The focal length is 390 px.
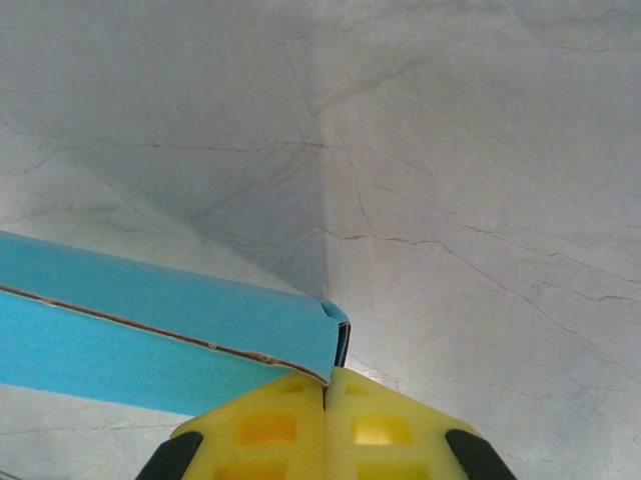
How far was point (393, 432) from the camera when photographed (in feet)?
0.234

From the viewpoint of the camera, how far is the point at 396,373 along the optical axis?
0.230 m

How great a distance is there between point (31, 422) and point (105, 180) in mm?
180

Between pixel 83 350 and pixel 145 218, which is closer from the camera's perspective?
pixel 83 350

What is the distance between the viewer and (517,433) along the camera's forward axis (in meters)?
0.226

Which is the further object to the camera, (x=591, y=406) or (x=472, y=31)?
(x=591, y=406)

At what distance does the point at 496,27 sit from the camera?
19.6 cm

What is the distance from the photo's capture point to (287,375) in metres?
0.081

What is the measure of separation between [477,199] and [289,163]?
0.339 ft

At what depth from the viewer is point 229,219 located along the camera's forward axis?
9.03 inches

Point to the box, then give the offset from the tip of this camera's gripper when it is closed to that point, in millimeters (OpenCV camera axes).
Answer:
[150, 330], offset (-36, -16, -10)

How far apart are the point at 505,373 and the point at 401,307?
0.070 metres

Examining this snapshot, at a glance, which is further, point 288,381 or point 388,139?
point 388,139

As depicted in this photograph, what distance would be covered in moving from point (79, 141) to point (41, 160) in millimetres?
29

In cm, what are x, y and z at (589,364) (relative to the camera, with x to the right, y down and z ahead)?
(15.1, 6.8, 21.5)

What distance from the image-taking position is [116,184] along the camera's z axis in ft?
0.772

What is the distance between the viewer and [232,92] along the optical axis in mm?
218

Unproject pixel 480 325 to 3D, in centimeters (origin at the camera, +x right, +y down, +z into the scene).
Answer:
(9.2, 4.7, 22.0)
